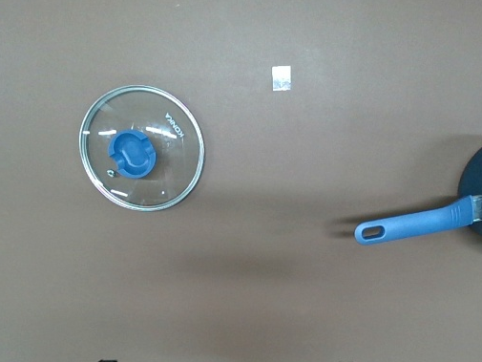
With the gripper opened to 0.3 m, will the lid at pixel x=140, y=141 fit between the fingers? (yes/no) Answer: yes
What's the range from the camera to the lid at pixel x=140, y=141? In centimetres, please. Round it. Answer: 47
